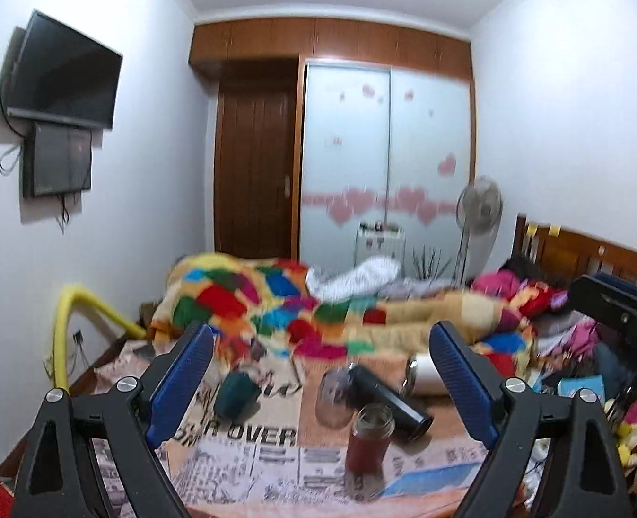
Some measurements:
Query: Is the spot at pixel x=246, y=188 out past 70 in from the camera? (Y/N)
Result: Y
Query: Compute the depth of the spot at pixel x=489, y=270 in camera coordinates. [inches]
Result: 80.5 in from the camera.
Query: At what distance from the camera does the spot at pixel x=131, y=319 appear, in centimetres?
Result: 156.2 cm from the camera.
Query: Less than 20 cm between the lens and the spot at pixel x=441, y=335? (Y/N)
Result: Y
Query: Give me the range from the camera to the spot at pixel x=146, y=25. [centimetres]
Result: I'd say 118.6 cm.
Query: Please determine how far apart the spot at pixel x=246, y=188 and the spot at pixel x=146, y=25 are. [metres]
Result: Just about 1.936 m.
